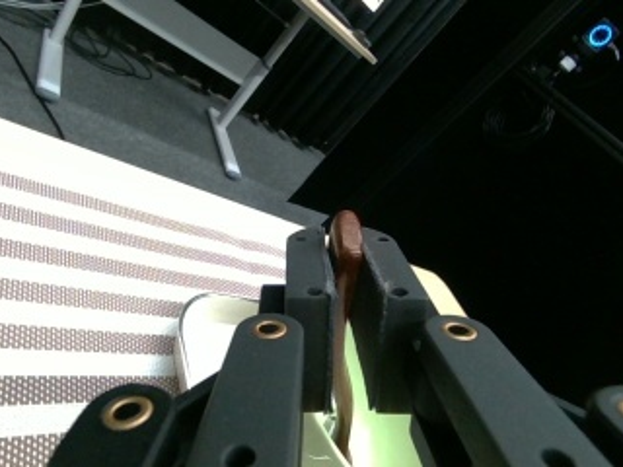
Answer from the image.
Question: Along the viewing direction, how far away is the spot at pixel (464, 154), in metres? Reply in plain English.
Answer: As far as I can tell, the spot at pixel (464, 154) is 1.56 meters from the camera.

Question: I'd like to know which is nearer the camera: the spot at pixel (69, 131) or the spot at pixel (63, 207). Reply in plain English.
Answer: In the depth comparison of the spot at pixel (69, 131) and the spot at pixel (63, 207), the closer one is the spot at pixel (63, 207).

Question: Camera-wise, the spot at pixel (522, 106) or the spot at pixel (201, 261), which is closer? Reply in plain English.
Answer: Between the spot at pixel (201, 261) and the spot at pixel (522, 106), the nearer to the camera turns out to be the spot at pixel (201, 261).

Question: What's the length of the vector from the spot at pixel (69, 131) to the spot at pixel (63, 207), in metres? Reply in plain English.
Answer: From the spot at pixel (69, 131) to the spot at pixel (63, 207) it is 1.34 meters.

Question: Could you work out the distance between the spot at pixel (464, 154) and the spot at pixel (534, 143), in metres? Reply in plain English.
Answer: The straight-line distance between the spot at pixel (464, 154) and the spot at pixel (534, 143) is 0.24 meters.

